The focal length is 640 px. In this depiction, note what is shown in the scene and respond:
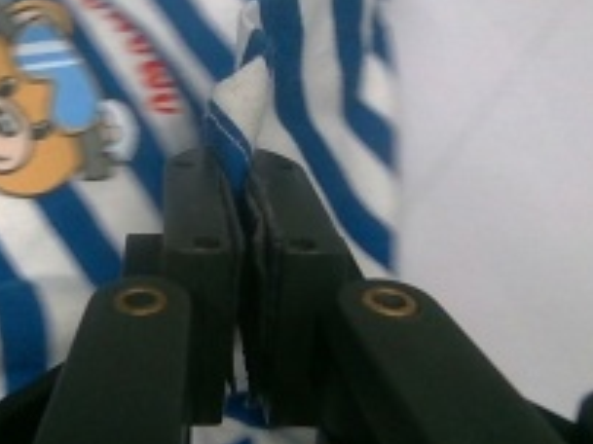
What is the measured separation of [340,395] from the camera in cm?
7.4

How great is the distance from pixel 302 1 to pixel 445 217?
0.187ft

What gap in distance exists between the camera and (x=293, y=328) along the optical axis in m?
0.079

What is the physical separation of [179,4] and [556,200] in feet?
0.311

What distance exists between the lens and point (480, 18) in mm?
169

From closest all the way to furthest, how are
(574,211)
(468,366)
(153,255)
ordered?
(468,366) → (153,255) → (574,211)

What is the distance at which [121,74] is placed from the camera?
111 mm

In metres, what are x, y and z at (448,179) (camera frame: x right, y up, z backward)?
(0.033, 0.010, -0.151)

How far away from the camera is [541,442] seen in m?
0.056

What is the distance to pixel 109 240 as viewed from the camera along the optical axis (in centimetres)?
10.6

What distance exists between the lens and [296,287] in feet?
0.255

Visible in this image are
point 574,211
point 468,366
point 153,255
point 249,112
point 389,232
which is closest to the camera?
point 468,366

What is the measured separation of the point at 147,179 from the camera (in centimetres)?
10.9

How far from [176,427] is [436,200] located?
0.105 metres

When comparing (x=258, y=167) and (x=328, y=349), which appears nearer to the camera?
(x=328, y=349)

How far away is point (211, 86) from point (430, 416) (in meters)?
0.086

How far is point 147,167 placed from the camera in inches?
4.29

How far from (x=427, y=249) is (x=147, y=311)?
0.087 m

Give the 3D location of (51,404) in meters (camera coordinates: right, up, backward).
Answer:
(-0.022, -0.016, -0.054)

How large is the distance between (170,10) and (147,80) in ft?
0.089

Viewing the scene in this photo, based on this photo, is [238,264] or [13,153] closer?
[238,264]

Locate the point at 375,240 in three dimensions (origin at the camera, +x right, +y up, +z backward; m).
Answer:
(0.015, -0.004, -0.129)

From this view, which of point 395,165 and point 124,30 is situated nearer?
point 124,30
